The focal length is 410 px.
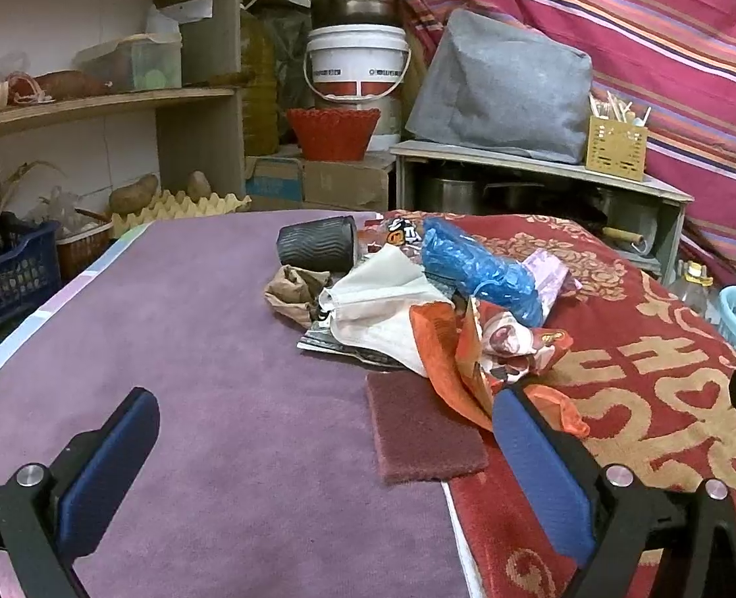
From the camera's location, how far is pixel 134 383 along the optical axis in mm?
247

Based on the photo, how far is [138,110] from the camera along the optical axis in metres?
0.78

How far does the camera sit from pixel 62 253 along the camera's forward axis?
0.51 m

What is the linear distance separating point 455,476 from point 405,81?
1165mm

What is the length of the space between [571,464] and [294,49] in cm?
132.4

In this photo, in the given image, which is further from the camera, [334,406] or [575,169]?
[575,169]

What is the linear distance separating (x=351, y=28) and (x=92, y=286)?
37.30 inches

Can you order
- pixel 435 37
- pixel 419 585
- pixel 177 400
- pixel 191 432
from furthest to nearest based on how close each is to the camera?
pixel 435 37
pixel 177 400
pixel 191 432
pixel 419 585

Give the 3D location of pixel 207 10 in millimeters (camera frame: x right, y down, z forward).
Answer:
(-358, -675, 720)

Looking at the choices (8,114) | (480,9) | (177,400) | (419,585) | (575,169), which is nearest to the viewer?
(419,585)

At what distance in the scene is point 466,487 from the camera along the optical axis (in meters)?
0.19

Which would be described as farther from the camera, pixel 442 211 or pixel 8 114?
pixel 442 211

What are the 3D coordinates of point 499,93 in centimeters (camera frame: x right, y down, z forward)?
(34.0, -50.0, 88.0)

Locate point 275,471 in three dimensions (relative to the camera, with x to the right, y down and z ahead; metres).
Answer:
(-0.047, 0.092, 0.198)

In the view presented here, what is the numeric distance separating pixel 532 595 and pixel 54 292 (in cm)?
65.1

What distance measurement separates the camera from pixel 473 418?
21.2 centimetres

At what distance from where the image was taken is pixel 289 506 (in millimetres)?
179

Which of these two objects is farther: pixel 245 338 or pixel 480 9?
pixel 480 9

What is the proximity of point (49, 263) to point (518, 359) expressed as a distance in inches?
23.58

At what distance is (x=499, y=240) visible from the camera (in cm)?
53.1

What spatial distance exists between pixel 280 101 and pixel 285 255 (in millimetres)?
961

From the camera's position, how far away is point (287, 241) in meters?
0.40

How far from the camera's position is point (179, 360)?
0.911ft
